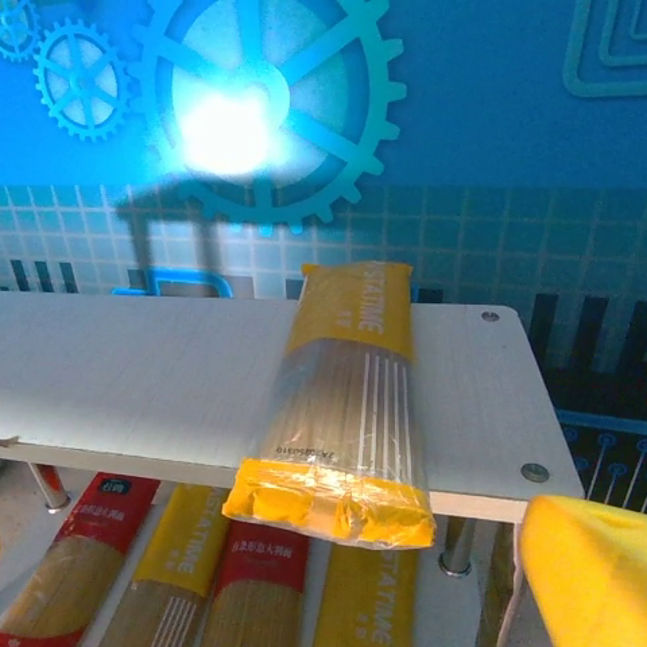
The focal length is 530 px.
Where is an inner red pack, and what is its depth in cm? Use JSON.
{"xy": [263, 553], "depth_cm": 52.5}
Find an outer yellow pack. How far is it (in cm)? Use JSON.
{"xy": [334, 475], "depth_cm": 23.2}
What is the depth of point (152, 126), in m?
0.58
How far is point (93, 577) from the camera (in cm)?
52.6
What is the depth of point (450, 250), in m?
0.54
